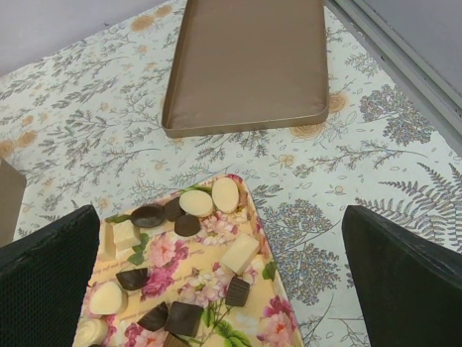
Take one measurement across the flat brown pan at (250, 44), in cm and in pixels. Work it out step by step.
Actual size ≈ 20.9 cm
Edges: (175, 52), (325, 38)
Apparent size = √((325 - 175)² + (52 - 38)²) = 151 px
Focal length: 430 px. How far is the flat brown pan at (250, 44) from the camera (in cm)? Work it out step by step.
Depth = focal length × actual size / apparent size = 430 × 20.9 / 151 = 59.5 cm
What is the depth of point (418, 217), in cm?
39.3
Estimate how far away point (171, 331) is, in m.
0.374
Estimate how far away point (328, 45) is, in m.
0.548
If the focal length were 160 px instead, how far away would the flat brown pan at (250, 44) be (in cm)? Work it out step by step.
Depth = focal length × actual size / apparent size = 160 × 20.9 / 151 = 22.1 cm
